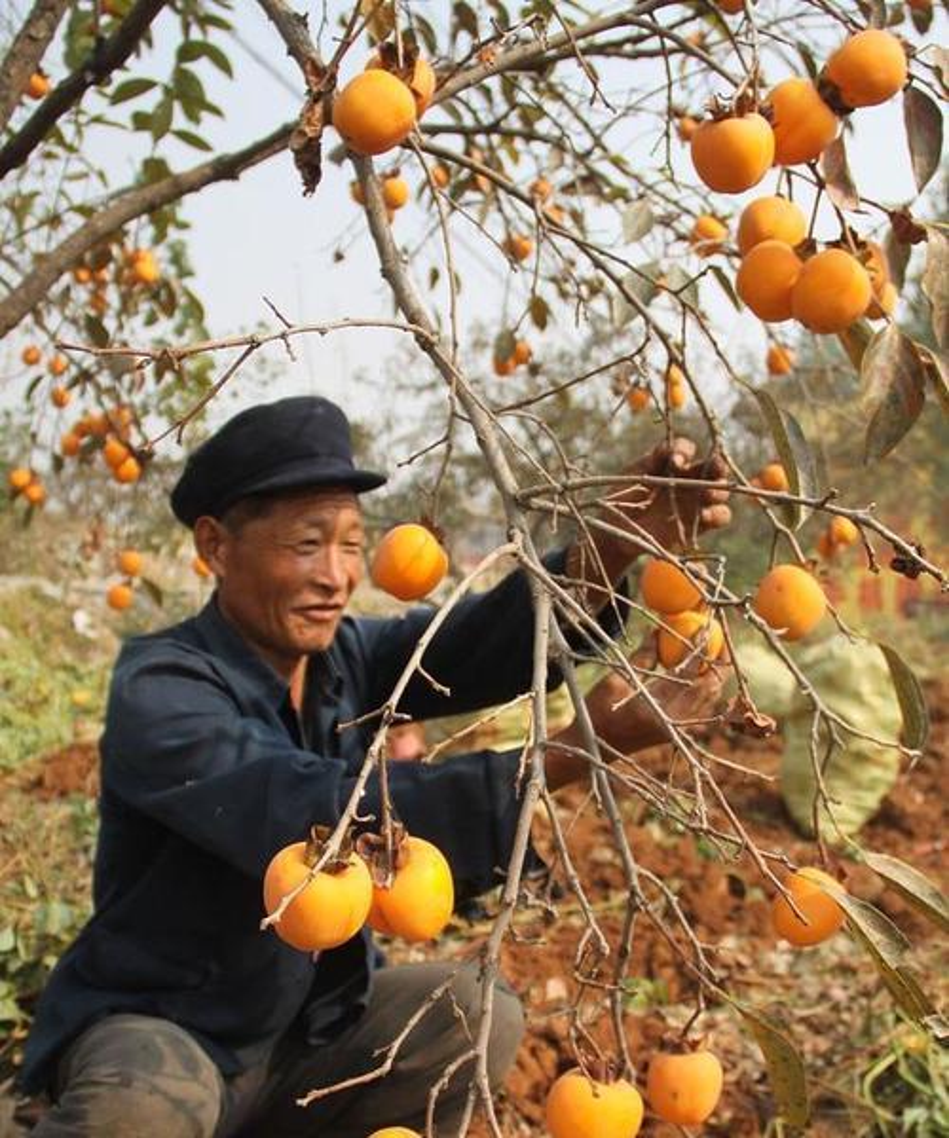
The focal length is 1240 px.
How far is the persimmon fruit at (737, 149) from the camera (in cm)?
113.5
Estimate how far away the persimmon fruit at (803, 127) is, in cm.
116.5
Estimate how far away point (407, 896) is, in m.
0.931
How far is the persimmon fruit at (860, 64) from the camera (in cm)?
111.6
